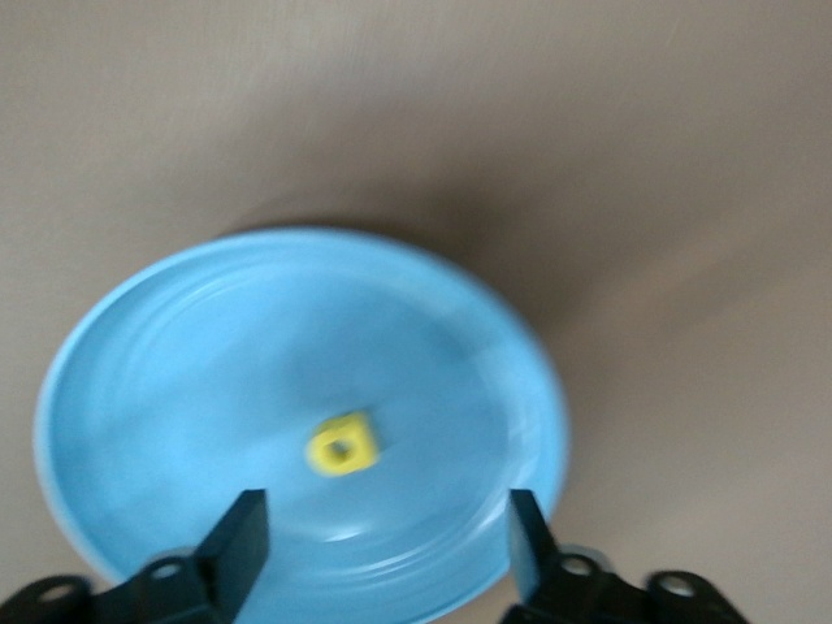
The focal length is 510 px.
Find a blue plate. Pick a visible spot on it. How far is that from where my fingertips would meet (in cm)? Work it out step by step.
Where the fingertips would meet: pixel (388, 508), depth: about 16.4 cm
Blue plate: pixel (156, 350), depth: about 18.7 cm
Ahead = object depth - fingertip depth = 18.7 - 16.4 = 2.3 cm
Right of the fingertips: about -8.8 cm
Down from the fingertips: about -5.0 cm
Distance = sqrt(ahead^2 + right^2 + down^2) = sqrt(2.3^2 + (-8.8)^2 + (-5.0)^2) = 10.4 cm
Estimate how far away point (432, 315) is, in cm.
18.7
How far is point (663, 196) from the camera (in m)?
0.188
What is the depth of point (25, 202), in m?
0.172
